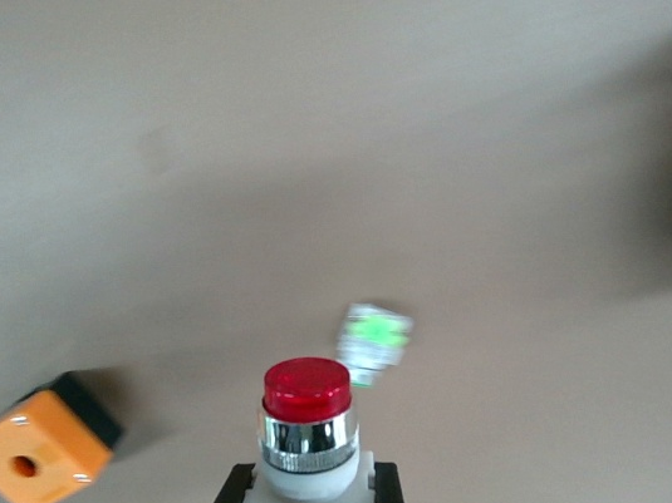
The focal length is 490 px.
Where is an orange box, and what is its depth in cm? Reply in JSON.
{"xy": [34, 445], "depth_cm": 36.5}
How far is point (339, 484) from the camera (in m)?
0.129
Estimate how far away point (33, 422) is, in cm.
35.9
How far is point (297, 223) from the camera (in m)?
0.363
